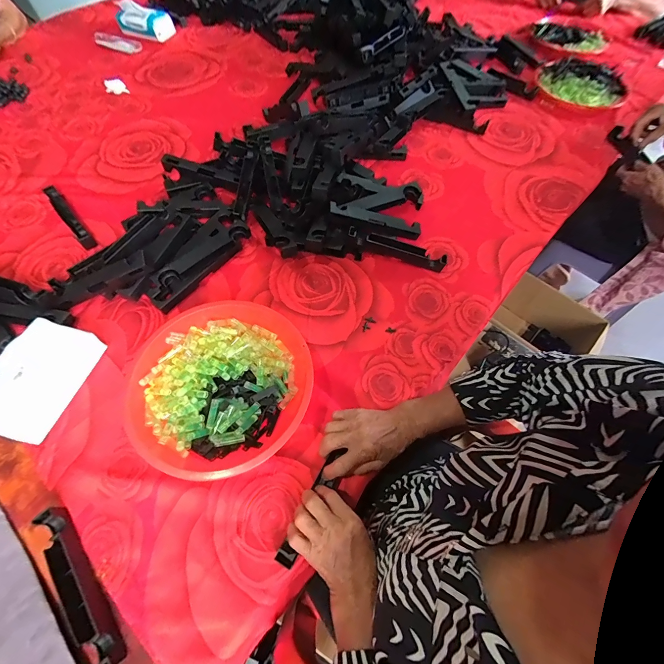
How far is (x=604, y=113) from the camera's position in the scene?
0.88m

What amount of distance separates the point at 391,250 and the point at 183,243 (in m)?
0.41

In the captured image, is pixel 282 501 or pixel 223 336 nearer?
pixel 282 501

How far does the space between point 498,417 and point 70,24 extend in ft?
6.27

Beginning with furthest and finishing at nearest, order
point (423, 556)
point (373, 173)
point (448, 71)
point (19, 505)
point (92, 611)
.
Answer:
1. point (448, 71)
2. point (373, 173)
3. point (19, 505)
4. point (92, 611)
5. point (423, 556)

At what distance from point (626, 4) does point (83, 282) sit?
1709 millimetres

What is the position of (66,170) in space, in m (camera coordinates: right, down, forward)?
(-0.640, -0.388, 0.794)

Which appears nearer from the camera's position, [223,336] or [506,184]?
[223,336]

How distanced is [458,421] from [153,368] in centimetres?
43.5

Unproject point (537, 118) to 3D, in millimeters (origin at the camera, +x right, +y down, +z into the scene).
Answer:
(559, -582, 897)

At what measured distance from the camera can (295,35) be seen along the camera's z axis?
1134 mm

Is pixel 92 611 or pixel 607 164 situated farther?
pixel 607 164

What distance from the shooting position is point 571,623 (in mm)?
167

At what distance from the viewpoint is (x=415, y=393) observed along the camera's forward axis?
54.2 cm

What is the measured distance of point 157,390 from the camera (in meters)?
0.46

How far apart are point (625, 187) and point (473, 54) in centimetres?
58.5

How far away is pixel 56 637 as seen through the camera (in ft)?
1.23

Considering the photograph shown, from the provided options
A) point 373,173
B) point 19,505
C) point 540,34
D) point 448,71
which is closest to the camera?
point 19,505

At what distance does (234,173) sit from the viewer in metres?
0.72

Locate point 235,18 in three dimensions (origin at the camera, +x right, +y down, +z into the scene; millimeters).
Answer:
(-351, -1139, 1195)

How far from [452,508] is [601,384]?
7.02 inches

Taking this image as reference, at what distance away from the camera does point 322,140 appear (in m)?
0.75

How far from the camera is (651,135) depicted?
30.24 inches
